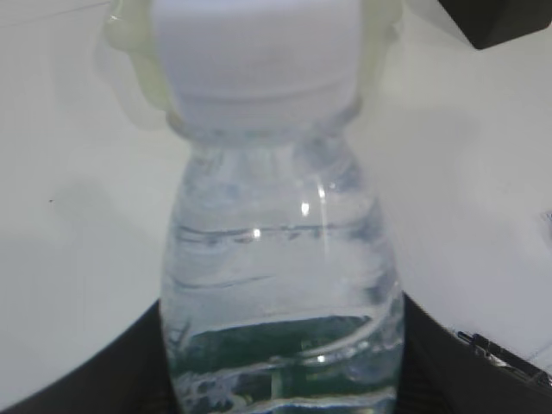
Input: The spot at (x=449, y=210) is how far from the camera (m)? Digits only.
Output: 0.305
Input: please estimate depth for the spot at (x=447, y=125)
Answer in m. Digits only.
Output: 0.335
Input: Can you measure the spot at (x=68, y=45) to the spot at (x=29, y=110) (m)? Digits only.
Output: 0.071
